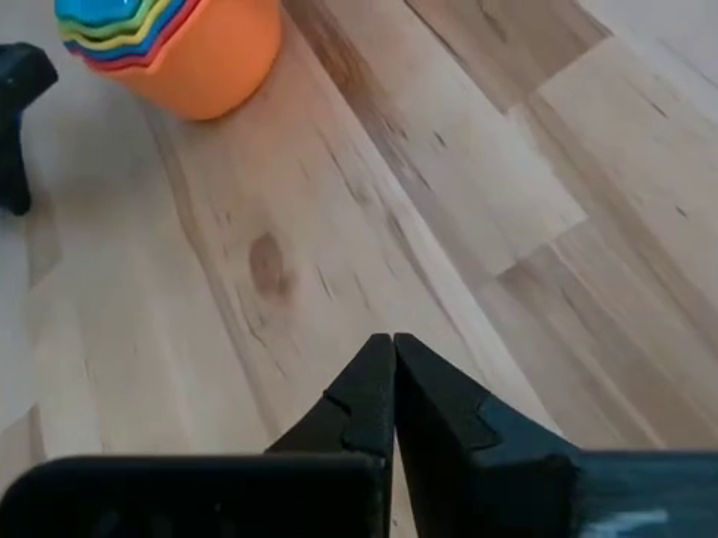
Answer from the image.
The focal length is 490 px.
In this picture, how far from the camera is the surface at column 199, row 217?
A: 0.690 m
B: 0.231 m
C: 0.133 m
D: 0.399 m
B: 0.231 m
In this picture, how far from the camera is the surface at column 86, row 452?
A: 0.131 m
B: 0.225 m
C: 0.076 m
D: 0.044 m
B: 0.225 m
In this picture, how far from the camera is the surface at column 525, row 378?
A: 0.326 m
B: 0.150 m
C: 0.482 m
D: 0.221 m
B: 0.150 m
In this picture, how far from the camera is the surface at column 253, row 39?
A: 0.321 m
B: 0.215 m
B: 0.215 m
In this picture, how far from the camera is the surface at column 133, row 278?
A: 0.241 m
B: 0.466 m
A: 0.241 m
In this picture, how far from the camera is the surface at column 584, row 230?
A: 0.285 m
B: 0.154 m
B: 0.154 m
